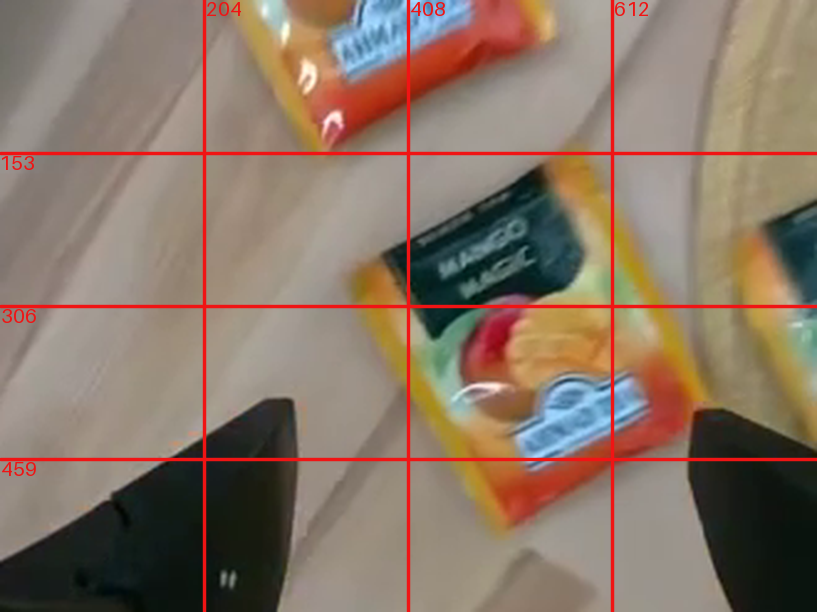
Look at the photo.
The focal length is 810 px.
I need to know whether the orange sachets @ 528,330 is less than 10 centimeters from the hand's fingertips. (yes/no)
Yes.
